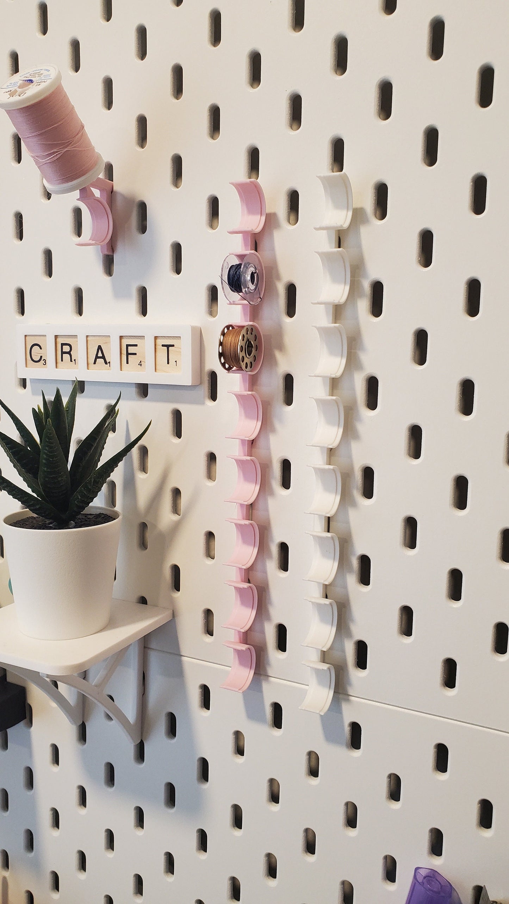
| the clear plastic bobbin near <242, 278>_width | 2.1 cm |
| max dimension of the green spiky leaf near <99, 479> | 5.7 cm |
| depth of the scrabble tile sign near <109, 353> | 46.8 cm |
